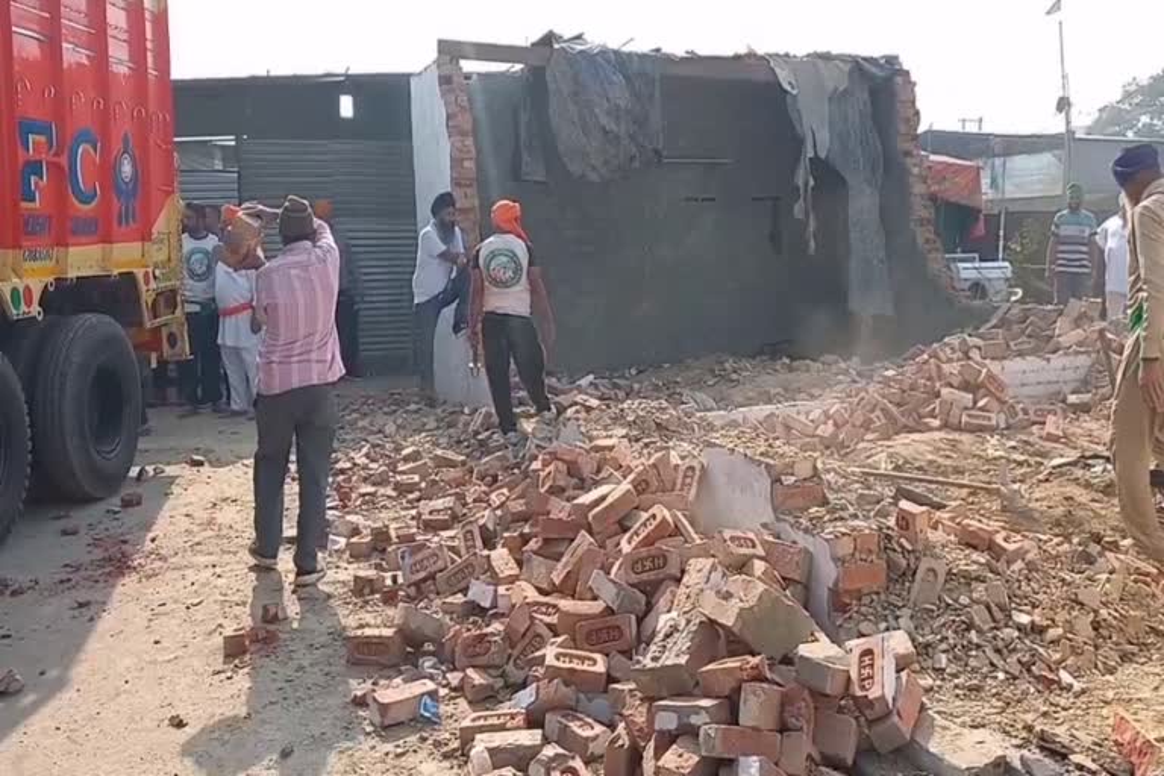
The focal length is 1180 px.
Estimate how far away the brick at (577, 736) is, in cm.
366.0
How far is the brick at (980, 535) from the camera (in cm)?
461.3
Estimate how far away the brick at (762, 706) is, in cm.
329.7
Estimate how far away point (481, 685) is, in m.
4.11
